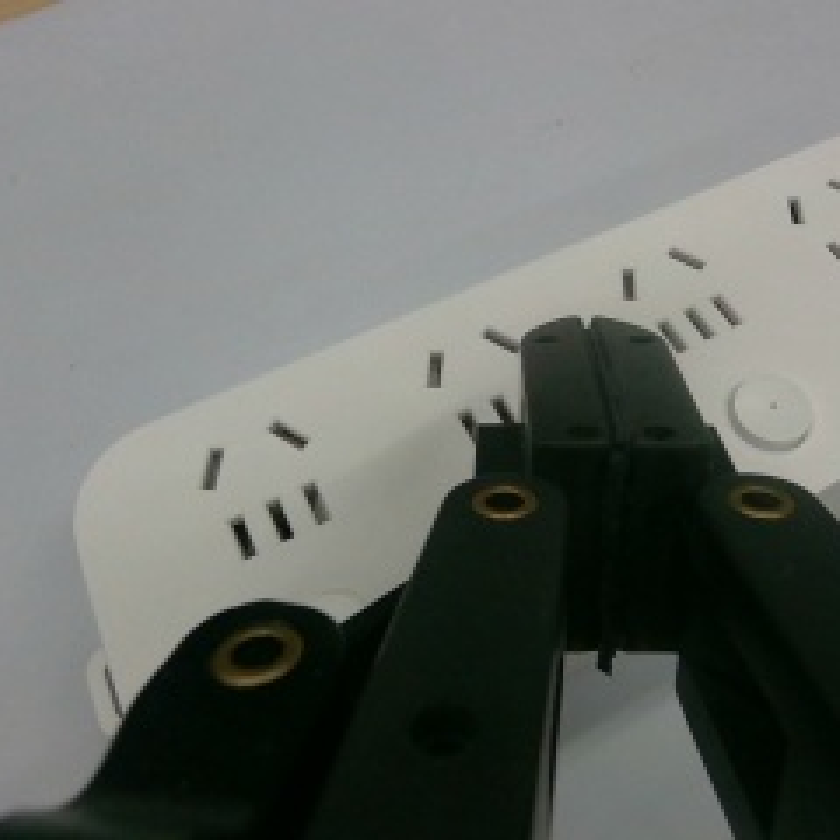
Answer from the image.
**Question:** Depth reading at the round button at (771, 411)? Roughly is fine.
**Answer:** Approximately 14 cm.

